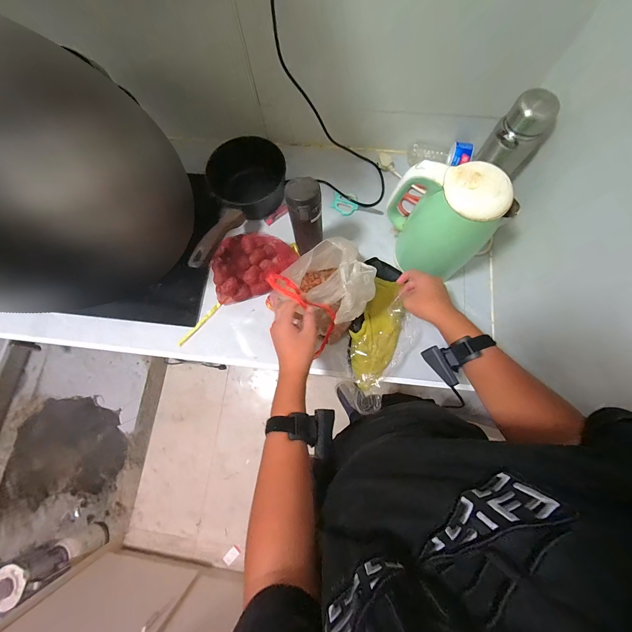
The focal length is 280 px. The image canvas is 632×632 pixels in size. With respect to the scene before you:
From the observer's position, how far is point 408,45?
665 mm

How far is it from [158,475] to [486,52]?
1.795 meters

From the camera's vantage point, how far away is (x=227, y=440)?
1307mm

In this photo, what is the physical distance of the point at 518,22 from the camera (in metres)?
0.481

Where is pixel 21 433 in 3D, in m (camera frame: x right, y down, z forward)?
(-1.442, 0.574, 1.350)

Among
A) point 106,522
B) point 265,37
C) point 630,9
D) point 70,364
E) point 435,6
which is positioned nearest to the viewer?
point 630,9

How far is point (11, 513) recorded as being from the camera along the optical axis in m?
1.261

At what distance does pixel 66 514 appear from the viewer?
1.270 metres

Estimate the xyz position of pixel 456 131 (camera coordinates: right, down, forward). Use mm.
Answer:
(347, -455, 680)

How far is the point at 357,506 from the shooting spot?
0.313 metres

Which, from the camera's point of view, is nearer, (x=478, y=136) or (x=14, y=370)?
(x=478, y=136)

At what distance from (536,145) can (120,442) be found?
5.968ft

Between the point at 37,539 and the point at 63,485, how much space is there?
0.714 feet

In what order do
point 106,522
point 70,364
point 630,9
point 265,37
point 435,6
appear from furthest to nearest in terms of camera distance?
1. point 70,364
2. point 106,522
3. point 435,6
4. point 265,37
5. point 630,9

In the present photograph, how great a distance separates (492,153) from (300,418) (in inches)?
24.18

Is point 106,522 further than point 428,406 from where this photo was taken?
Yes

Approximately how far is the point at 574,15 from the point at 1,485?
241.9cm

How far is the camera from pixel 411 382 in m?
0.597

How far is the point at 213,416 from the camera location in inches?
51.69

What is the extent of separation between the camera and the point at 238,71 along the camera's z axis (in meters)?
0.591

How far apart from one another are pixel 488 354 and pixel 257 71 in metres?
0.714

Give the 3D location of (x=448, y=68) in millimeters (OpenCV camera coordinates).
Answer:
(300, -561, 625)

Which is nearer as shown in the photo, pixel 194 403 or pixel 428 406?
pixel 428 406
